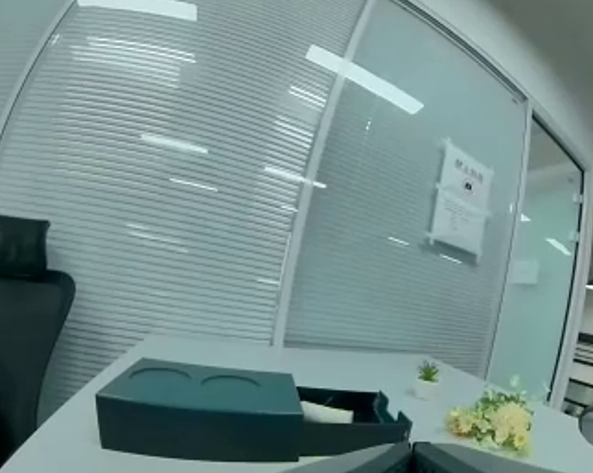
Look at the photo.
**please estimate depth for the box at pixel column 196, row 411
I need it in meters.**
approx. 0.288 meters

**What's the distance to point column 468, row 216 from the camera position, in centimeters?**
approx. 117.9 centimeters

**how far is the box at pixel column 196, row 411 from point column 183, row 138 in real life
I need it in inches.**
approx. 34.6 inches

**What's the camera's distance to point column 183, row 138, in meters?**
approx. 0.967 meters

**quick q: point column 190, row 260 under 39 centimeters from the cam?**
no

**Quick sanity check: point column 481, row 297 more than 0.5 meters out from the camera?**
yes

